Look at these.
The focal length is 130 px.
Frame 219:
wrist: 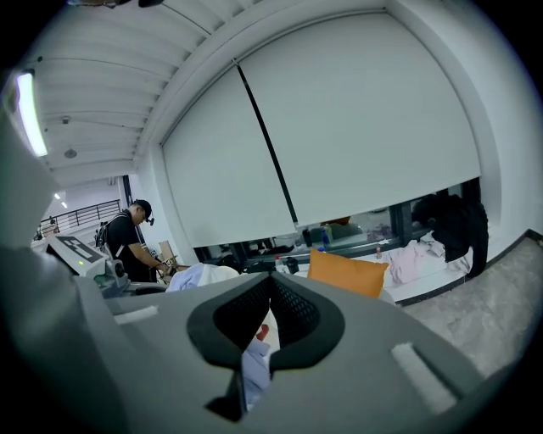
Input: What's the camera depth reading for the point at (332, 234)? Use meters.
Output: 1.33m
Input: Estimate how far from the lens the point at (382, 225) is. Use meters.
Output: 1.05m
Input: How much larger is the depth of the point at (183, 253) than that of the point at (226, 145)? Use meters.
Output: 0.62m
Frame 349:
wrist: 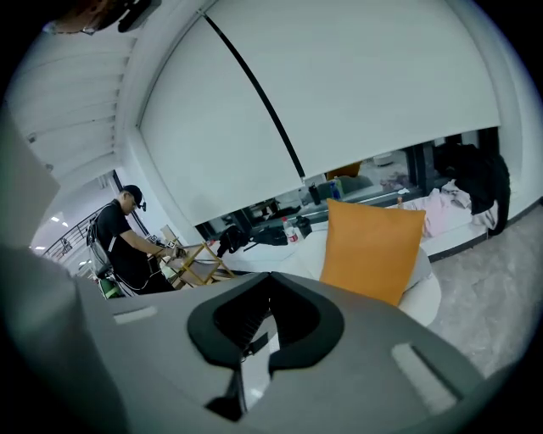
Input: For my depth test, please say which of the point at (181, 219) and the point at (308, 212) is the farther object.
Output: the point at (181, 219)
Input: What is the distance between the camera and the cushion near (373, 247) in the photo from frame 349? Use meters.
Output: 0.37m
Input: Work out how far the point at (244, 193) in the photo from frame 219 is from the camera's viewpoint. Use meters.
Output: 1.10m
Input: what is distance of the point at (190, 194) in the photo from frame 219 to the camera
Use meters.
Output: 1.46m
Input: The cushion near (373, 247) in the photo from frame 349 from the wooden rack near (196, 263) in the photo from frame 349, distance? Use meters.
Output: 1.59m
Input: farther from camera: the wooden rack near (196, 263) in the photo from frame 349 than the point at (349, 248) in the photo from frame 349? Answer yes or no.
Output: yes
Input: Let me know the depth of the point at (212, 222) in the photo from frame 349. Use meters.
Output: 2.01m
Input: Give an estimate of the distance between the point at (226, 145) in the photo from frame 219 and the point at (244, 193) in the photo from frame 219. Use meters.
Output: 0.49m
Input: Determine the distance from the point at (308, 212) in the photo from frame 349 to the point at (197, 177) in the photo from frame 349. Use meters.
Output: 1.13m
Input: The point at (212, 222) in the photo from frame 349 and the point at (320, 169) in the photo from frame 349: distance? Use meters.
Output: 1.85m
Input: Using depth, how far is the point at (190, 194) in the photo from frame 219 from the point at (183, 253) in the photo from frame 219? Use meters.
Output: 0.93m
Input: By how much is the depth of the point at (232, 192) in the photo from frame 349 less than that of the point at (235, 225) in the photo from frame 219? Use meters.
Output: 0.17m
